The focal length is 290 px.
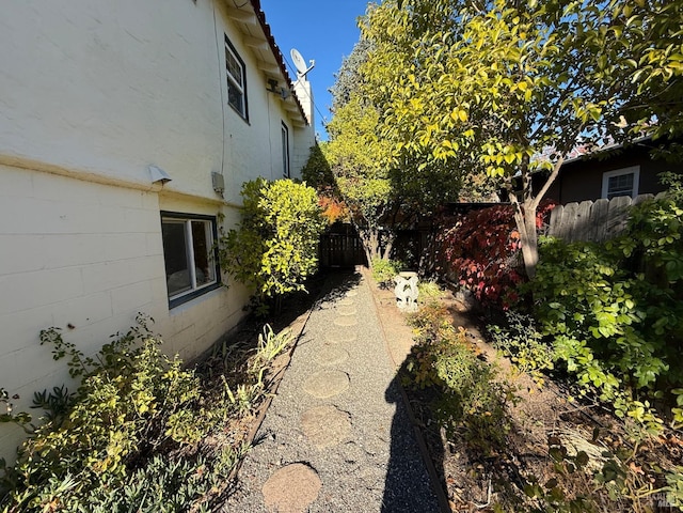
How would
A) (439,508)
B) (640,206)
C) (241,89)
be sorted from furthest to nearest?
1. (241,89)
2. (640,206)
3. (439,508)

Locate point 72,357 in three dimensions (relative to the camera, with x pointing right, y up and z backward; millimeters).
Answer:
(-2141, -801, -2281)

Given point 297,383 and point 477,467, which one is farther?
point 297,383

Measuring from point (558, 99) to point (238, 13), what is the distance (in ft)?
18.3

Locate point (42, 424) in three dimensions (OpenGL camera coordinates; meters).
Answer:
(-2.11, -1.19, -2.03)

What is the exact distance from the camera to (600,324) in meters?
2.46

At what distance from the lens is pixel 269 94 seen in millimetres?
8016

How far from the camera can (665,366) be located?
2.26 metres

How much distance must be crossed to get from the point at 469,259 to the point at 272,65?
21.6 feet

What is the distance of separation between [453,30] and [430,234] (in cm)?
580

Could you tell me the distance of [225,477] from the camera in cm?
228

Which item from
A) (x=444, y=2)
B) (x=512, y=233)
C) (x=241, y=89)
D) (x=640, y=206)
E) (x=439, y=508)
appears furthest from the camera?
(x=241, y=89)

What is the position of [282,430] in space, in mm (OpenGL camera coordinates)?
(-592, -1732, -2867)

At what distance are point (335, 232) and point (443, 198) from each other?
5836 millimetres

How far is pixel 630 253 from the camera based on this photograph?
8.15 feet

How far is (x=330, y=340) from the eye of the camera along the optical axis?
509cm

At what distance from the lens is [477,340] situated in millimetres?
4605

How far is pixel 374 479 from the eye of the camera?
7.49ft

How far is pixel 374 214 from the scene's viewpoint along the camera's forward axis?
29.1 feet

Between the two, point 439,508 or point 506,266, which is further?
point 506,266

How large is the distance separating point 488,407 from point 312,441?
5.48ft

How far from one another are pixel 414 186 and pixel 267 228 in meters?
3.95
